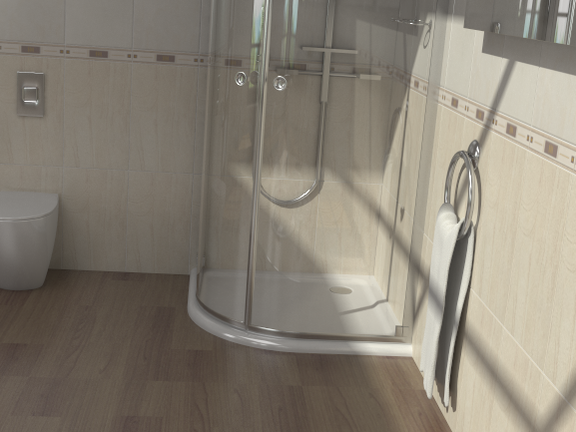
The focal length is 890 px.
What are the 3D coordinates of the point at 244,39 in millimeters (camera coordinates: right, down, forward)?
(-165, -665, 3317)

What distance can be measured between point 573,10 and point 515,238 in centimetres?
73

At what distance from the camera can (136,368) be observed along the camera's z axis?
323 cm

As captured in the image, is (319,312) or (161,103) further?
(161,103)

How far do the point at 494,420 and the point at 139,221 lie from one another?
2.20m

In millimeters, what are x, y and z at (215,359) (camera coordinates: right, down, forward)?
(-276, 543, 3355)

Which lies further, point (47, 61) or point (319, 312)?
point (47, 61)

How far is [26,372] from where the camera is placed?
123 inches

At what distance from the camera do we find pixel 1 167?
13.4ft

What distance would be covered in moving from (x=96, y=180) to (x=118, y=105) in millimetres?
371

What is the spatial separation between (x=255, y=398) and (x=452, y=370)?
0.68 meters

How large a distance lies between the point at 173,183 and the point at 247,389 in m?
1.37

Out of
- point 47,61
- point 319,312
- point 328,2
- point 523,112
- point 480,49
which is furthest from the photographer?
point 47,61

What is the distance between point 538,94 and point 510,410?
849mm

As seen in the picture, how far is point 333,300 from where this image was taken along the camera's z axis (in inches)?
137

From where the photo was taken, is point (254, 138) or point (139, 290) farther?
point (139, 290)

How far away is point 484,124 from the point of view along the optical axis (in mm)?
2737

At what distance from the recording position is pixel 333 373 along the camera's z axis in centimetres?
331

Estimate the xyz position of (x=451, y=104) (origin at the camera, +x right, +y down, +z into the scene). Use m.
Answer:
(0.58, -0.39, 3.12)

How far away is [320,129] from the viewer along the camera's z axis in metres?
3.29

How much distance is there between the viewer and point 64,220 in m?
4.19

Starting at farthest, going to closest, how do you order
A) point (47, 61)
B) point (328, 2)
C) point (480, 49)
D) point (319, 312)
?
point (47, 61), point (319, 312), point (328, 2), point (480, 49)

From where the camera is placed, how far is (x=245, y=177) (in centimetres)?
342
